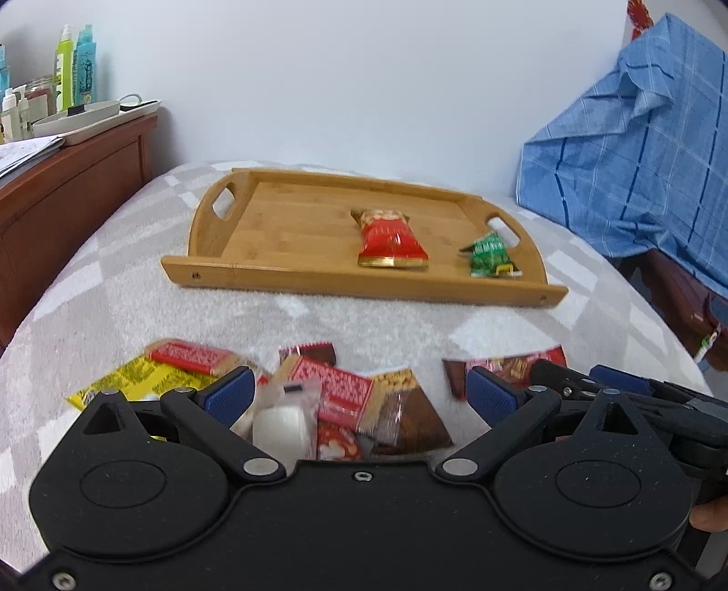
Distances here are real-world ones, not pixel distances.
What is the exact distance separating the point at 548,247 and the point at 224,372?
1.569 ft

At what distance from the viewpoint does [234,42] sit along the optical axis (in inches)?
19.65

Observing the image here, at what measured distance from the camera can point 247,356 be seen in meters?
0.222

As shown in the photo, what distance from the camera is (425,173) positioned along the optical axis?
712 millimetres

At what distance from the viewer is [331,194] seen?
1.469 feet

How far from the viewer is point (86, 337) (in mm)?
208

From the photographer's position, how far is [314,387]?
0.174 metres

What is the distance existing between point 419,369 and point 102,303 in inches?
10.97

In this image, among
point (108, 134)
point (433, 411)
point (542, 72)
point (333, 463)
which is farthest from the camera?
point (542, 72)

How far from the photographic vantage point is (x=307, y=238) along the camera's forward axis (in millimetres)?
340

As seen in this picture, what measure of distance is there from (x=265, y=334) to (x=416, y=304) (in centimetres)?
13.0

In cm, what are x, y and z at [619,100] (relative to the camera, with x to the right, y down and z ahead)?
(61.4, -44.6, 54.5)

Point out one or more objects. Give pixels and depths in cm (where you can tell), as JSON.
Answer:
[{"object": "green snack packet", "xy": [489, 255], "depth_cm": 32.3}, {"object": "wooden bedside cabinet", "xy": [68, 195]}, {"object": "blue checked cloth", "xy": [637, 150], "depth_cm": 57.0}, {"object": "wooden tray", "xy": [273, 227], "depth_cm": 34.9}, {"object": "red snack packet", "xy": [391, 238], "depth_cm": 30.0}]

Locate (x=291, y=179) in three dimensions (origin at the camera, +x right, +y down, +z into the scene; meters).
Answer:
(-0.101, -0.153, 0.460)

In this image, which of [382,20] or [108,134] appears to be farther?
[382,20]

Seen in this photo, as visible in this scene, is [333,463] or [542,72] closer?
[333,463]

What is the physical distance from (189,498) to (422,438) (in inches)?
6.22

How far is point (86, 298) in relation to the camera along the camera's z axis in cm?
24.3
